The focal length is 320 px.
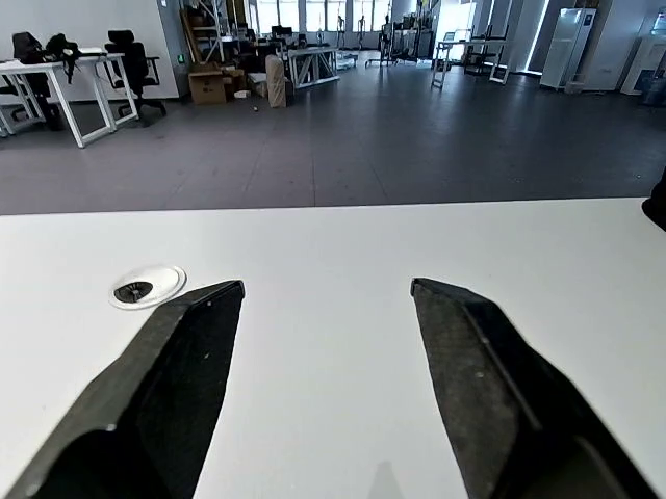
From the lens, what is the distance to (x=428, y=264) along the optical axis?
11.66 inches

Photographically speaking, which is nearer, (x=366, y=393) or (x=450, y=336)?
(x=450, y=336)

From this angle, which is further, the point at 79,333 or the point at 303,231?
the point at 303,231

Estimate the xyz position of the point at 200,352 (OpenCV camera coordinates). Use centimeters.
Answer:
(-2.9, 1.9, 7.0)

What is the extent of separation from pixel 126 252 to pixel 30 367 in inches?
5.13

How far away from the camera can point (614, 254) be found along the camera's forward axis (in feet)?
1.034

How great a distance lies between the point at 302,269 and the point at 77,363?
17.2 centimetres

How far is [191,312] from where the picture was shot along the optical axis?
69 millimetres

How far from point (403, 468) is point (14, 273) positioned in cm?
35.1

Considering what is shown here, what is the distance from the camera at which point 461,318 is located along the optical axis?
0.068 meters

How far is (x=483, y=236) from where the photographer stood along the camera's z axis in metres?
0.337

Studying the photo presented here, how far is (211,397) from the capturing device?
0.242 feet

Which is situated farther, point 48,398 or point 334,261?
point 334,261

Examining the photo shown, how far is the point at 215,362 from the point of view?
0.255 ft

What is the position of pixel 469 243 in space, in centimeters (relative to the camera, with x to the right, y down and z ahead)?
(14.3, -2.6, 32.5)

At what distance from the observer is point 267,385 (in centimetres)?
19.3

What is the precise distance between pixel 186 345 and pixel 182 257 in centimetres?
26.1

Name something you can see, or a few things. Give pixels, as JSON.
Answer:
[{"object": "round cable port", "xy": [147, 286]}]
